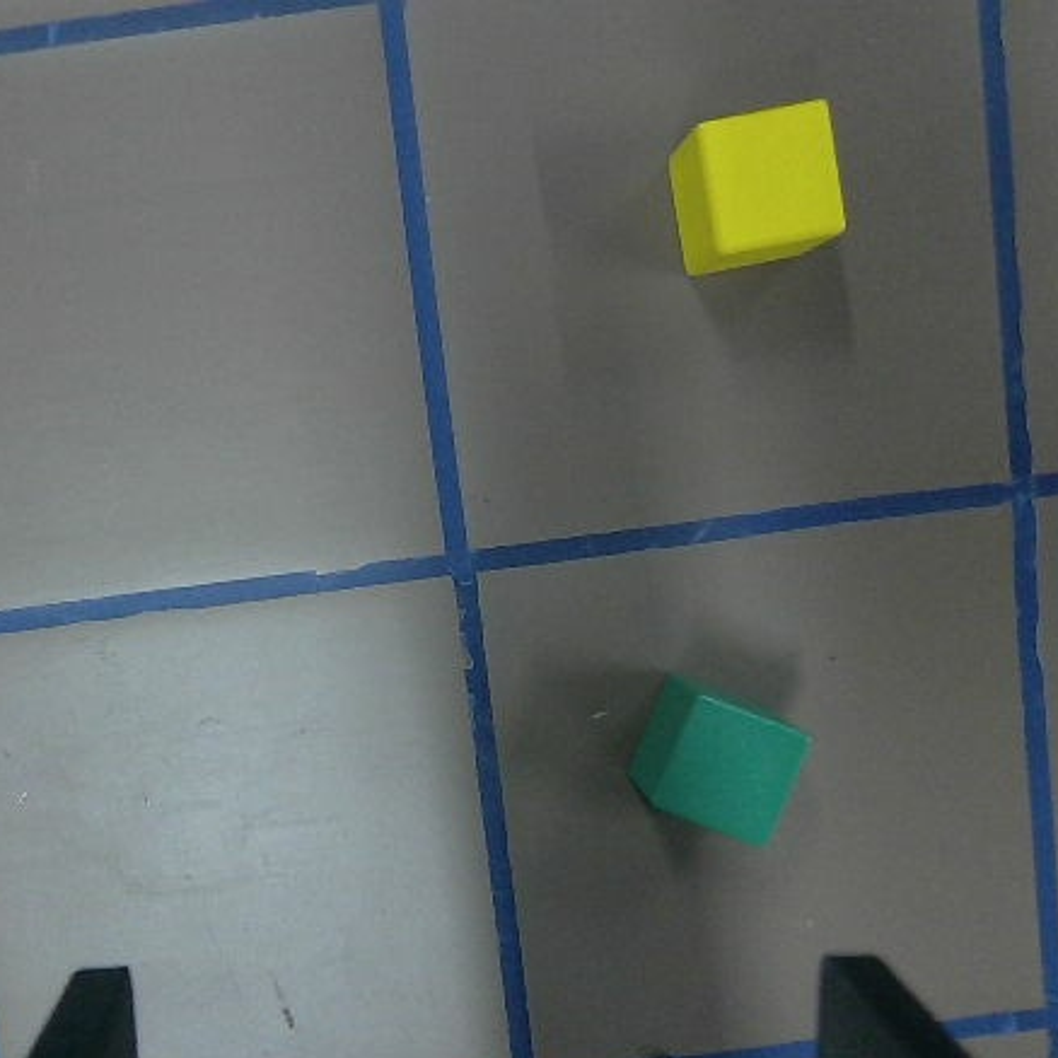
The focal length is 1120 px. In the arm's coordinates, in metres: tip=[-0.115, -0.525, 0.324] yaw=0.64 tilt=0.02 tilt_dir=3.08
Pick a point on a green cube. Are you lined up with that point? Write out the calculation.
Green cube: at (718, 762)
Going straight down, the gripper lands at: (420, 644)
Offset right in the picture ≈ 0.120 m
Offset up in the picture ≈ -0.042 m
Picture right, in the arm's axes = (cos(yaw), sin(yaw)) = (cos(0.64), sin(0.64)) = (0.802, 0.597)
Picture up, in the arm's axes = (-sin(yaw), cos(yaw)) = (-0.597, 0.802)
Move = offset right · picture right + offset up · picture up = 0.120 · (0.802, 0.597) + (-0.042) · (-0.597, 0.802) = (0.121, 0.038) m
Goal = tip + move = (-0.115, -0.525) + (0.121, 0.038) = (0.006, -0.487) m
Length of the move = √(0.121² + 0.038²) = 0.127 m
Lined up (within 0.02 m)? 0.127 ≥ 0.02, so no
